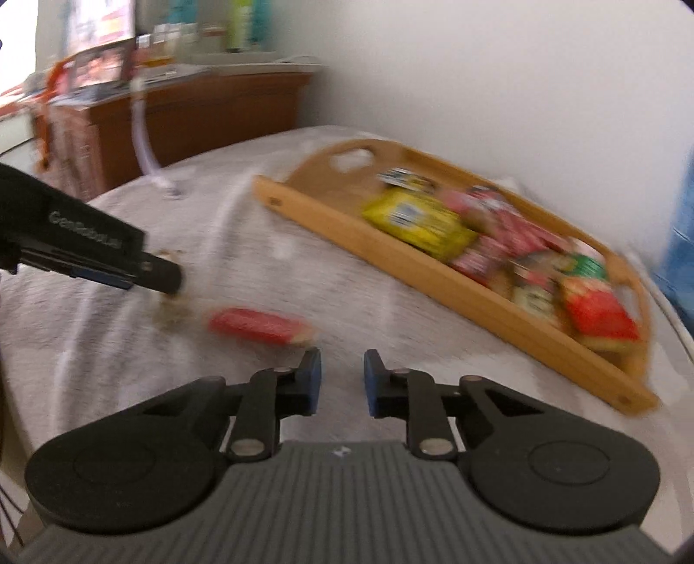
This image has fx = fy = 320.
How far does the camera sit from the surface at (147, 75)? 37.7 cm or so.
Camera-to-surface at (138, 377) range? I'd say 15.1 cm.
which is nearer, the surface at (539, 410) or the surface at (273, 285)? The surface at (539, 410) is the nearer one.
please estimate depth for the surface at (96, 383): Looks like 14.1 cm.
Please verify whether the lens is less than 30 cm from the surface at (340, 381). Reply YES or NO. YES
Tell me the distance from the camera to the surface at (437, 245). It's about 23.8 cm away.
